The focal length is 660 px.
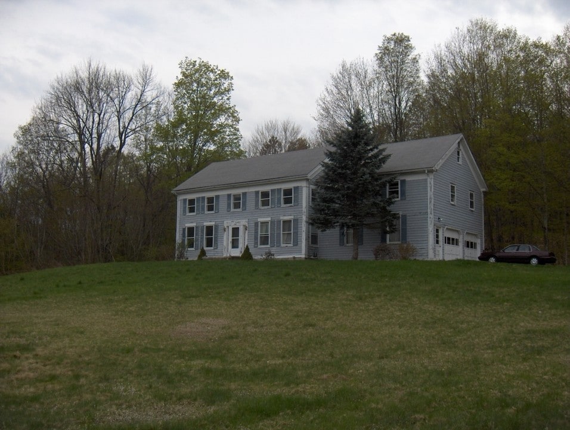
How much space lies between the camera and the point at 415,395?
10.8 m

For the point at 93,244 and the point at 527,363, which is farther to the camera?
the point at 93,244

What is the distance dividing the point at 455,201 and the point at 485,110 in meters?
10.3

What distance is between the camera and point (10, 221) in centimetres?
5056

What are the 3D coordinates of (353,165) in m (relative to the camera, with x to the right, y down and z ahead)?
(3.52, -2.54, 33.56)

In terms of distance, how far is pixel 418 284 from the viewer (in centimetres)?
2400

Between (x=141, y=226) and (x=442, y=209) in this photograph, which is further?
(x=141, y=226)

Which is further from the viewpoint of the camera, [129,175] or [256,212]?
[129,175]

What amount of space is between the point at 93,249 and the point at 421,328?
33.9 meters

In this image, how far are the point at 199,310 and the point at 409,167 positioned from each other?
1778 centimetres

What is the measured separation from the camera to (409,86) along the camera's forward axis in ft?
169

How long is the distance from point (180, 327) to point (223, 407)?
770 cm

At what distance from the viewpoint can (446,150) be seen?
35.6 meters

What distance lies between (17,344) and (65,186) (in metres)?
34.7

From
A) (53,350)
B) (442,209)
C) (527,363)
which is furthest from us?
(442,209)

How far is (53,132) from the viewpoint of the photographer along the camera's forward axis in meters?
49.0

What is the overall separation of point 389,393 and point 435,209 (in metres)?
24.2

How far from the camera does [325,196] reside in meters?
33.6

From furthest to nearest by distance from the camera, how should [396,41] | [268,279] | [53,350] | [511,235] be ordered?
[396,41], [511,235], [268,279], [53,350]

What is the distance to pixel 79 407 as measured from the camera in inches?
428

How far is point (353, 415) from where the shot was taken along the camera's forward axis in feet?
32.3

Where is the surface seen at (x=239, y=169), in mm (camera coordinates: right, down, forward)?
(-3012, -3012, 43375)

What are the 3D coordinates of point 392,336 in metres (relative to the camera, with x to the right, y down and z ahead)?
(2.64, 2.99, 16.20)
